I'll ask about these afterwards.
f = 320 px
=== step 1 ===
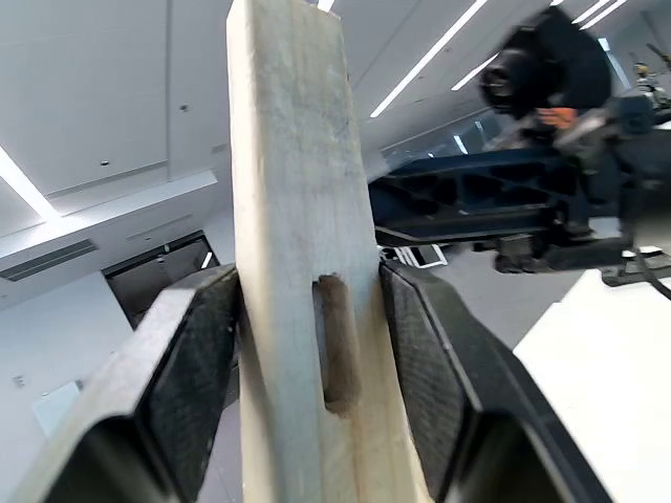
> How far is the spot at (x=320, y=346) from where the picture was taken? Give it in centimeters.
Approx. 8.9 cm.
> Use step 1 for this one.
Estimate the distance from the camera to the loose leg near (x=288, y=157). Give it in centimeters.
Approx. 8.8 cm.
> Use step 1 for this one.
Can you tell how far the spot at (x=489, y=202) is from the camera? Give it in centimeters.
Approx. 12.6 cm.
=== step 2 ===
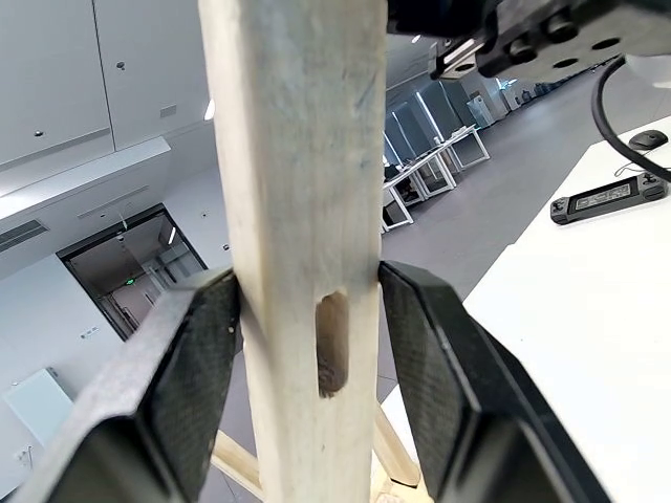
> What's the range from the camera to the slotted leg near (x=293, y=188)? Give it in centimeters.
Approx. 7.4 cm.
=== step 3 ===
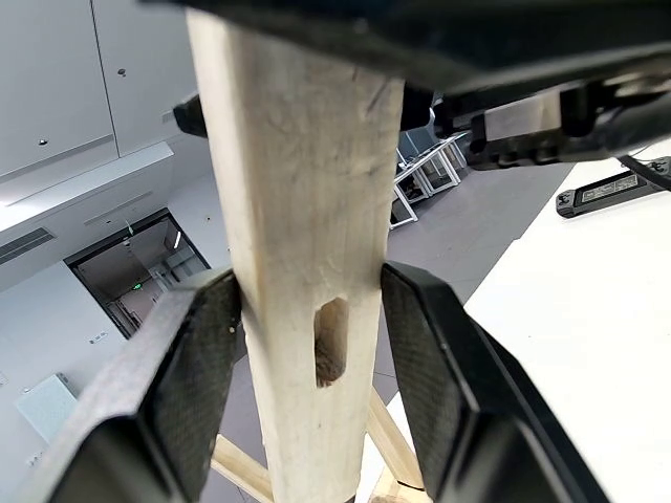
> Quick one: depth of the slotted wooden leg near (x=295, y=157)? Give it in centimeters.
Approx. 6.7 cm.
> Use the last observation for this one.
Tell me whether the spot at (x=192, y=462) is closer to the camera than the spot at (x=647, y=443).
Yes.
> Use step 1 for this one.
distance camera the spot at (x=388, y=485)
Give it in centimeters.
Approx. 8.0 cm.
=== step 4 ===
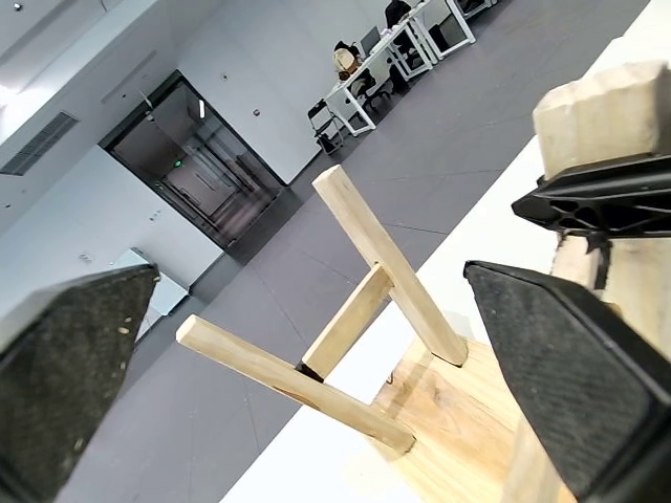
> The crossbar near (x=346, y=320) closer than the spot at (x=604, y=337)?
No.
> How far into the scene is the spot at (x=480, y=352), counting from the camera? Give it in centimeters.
Approx. 33.8 cm.
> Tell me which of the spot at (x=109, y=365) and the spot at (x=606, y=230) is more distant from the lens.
The spot at (x=606, y=230).
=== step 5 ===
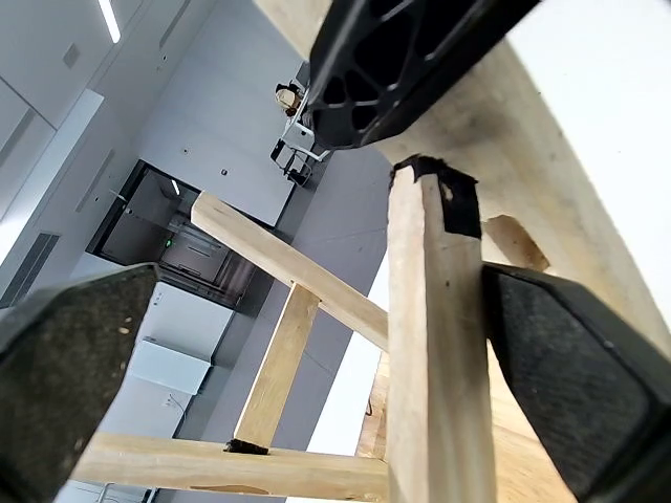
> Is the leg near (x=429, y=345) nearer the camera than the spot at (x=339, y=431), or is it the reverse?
The leg near (x=429, y=345).
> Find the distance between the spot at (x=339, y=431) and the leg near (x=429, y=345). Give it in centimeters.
Approx. 38.7 cm.
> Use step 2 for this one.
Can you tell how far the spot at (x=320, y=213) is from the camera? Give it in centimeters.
Approx. 7.9 cm.
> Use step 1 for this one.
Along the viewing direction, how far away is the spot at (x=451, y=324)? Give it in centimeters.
Approx. 6.0 cm.
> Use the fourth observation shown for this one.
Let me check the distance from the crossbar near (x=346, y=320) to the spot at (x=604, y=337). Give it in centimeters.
Approx. 24.0 cm.
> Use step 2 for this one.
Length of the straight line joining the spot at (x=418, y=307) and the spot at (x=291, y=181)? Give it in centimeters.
Approx. 4.1 cm.
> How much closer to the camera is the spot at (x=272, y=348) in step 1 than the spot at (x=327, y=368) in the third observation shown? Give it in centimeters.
2.7 cm.
